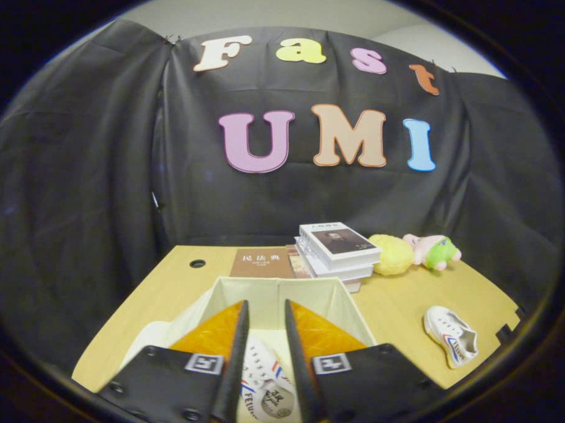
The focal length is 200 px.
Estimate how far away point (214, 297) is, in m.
0.270
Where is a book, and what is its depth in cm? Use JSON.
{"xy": [259, 262], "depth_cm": 61.5}
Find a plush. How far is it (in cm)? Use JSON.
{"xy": [396, 257], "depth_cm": 50.2}
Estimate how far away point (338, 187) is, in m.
0.791
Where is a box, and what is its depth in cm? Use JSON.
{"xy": [322, 294], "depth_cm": 30.9}
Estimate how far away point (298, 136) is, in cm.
71.8
